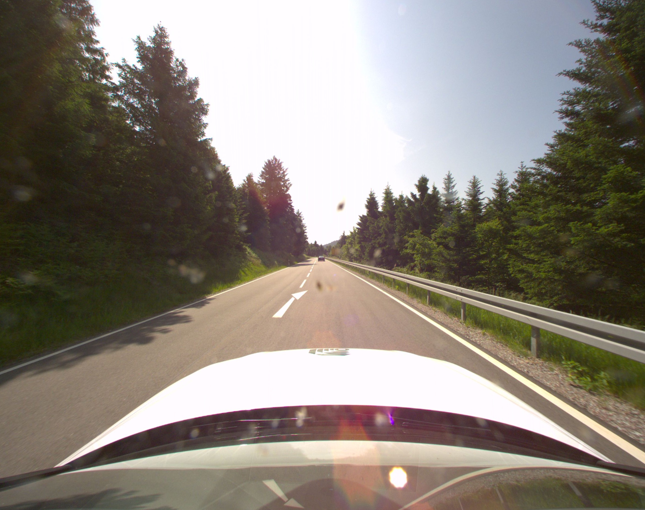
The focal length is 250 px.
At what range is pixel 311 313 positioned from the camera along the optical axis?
6671 mm

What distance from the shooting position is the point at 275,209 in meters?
58.0

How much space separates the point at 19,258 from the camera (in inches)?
308

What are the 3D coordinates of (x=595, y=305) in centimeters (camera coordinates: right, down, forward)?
(1059, 195, 947)

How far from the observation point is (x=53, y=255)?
8681 millimetres

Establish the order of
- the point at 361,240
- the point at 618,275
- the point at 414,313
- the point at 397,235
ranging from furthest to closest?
the point at 361,240, the point at 397,235, the point at 618,275, the point at 414,313

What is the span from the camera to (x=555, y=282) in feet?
30.2

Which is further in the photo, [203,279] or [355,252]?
[355,252]

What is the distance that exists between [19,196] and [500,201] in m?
34.0

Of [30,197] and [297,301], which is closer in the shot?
[297,301]

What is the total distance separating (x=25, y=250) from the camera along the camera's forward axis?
8181 mm

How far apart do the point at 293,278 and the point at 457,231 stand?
12489 mm

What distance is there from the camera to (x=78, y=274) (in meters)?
8.58

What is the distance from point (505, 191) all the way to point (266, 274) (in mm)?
25712

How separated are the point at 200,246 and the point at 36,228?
8340 millimetres

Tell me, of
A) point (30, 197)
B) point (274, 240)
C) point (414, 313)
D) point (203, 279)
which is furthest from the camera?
point (274, 240)

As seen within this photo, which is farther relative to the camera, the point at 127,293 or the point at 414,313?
the point at 127,293

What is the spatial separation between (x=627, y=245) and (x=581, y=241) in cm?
99

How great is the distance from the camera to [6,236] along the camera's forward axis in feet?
25.2

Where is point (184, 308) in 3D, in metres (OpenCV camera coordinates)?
(-4.52, 1.71, 8.18)

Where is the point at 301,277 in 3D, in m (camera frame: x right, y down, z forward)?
(-1.50, 1.59, 17.64)

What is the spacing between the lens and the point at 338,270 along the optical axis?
978 inches

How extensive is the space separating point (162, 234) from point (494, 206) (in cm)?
2909
